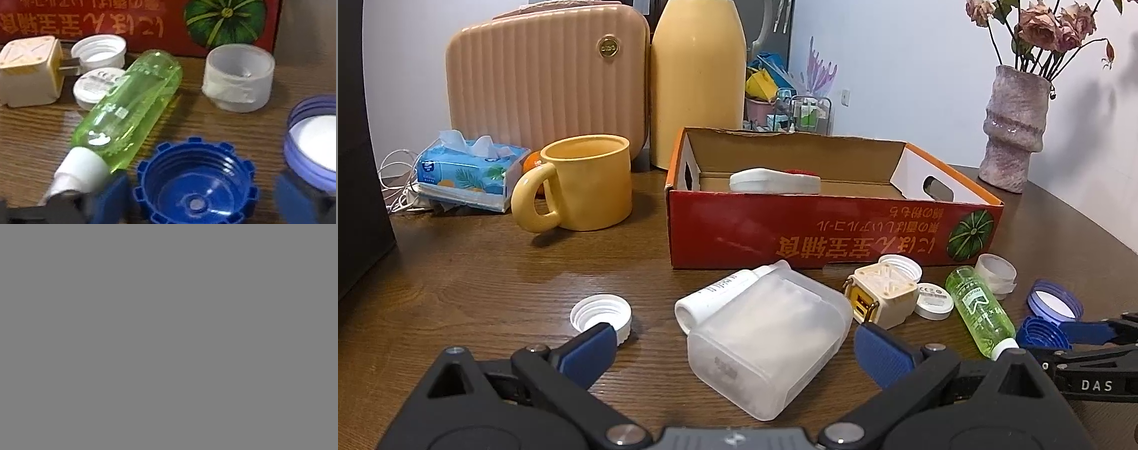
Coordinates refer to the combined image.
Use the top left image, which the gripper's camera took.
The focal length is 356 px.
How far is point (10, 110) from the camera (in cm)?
22.0
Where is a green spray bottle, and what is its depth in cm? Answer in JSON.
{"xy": [132, 116], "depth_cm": 17.9}
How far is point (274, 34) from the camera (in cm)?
25.9
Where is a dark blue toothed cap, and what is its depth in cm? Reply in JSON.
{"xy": [196, 195], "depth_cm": 15.3}
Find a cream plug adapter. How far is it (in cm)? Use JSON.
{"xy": [27, 74], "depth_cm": 20.9}
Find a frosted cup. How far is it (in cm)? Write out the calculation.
Location: (239, 78)
Endpoints: (204, 72), (272, 83)
Apparent span = sqrt((272 - 204)^2 + (83 - 72)^2) = 69 px
Physical span: about 4.4 cm
Depth = focal length * physical span / apparent span = 356 * 4.4 / 69 = 22.7 cm
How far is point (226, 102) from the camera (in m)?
0.22
